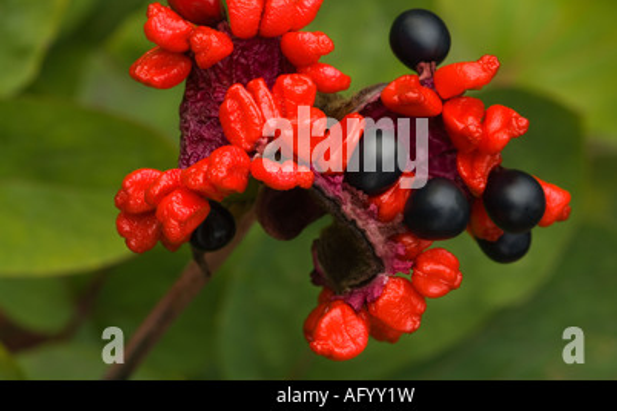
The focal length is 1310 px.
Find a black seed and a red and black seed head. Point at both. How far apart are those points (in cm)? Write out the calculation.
Black seed: pixel (436, 210), depth ≈ 14.3 cm
Red and black seed head: pixel (339, 158), depth ≈ 14.2 cm
Gap across the image ≈ 1.2 cm
Depth gap = 14.3 - 14.2 = 0.1 cm
Straight-line distance = √(gap across the image² + depth gap²) = √(1.2² + 0.1²) = 1.2 cm
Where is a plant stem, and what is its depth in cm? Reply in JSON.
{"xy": [175, 304], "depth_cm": 17.1}
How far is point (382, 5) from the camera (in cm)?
23.8
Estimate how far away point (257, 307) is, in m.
0.217
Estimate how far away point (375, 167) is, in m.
0.143
